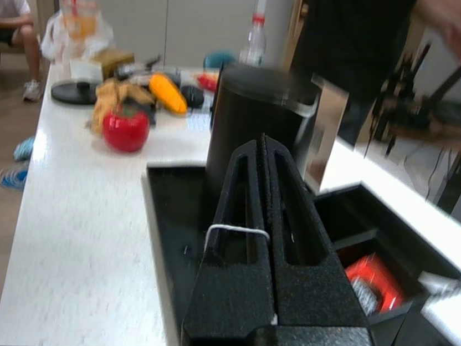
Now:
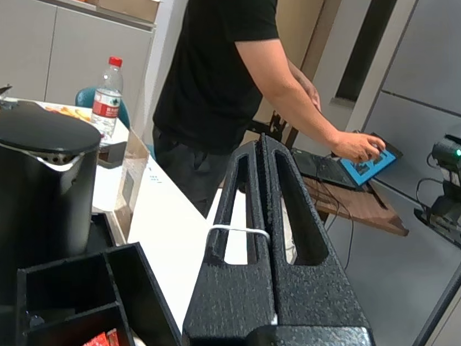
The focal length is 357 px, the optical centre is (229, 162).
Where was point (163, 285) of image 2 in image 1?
hidden
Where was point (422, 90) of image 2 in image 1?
out of view
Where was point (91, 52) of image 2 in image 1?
[202, 20]
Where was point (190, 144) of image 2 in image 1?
hidden
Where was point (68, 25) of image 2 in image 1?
out of view
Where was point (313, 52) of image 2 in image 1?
out of view
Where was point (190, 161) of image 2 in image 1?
hidden
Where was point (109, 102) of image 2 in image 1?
[253, 63]
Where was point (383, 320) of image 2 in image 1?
out of view
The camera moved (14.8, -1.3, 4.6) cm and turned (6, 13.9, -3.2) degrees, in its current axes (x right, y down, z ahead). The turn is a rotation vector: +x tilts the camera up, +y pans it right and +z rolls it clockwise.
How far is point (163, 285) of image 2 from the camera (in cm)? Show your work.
Same point in image 1: hidden, so can't triangulate
Depth by eye ≈ 48.4 cm
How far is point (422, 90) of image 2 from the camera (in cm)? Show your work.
Same point in image 1: out of view, so can't triangulate
Depth by eye ≈ 133.7 cm
